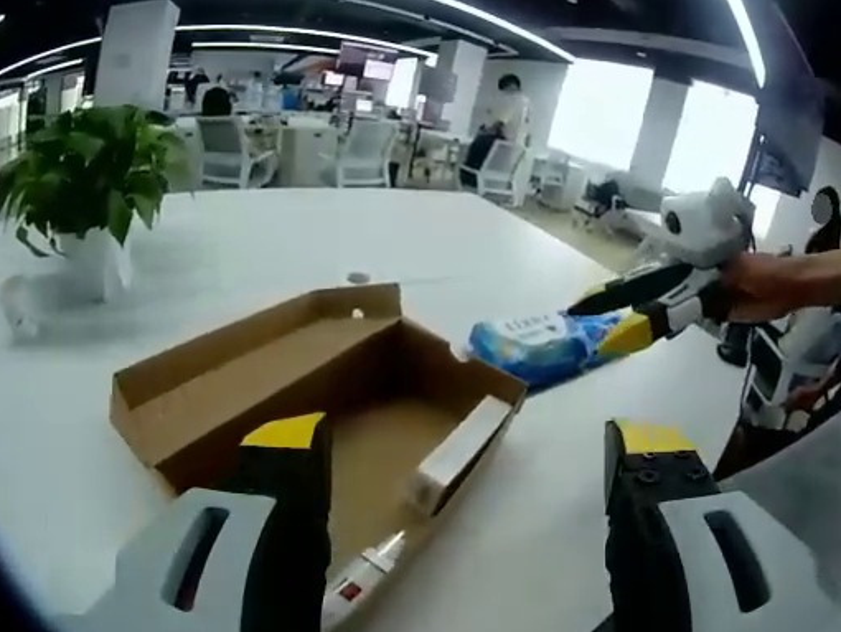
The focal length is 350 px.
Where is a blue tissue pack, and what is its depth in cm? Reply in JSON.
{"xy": [549, 347], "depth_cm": 42.4}
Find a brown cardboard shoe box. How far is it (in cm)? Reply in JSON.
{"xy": [337, 353], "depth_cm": 29.6}
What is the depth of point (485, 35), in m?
5.308
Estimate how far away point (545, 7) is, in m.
3.890
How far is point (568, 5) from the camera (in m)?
3.658
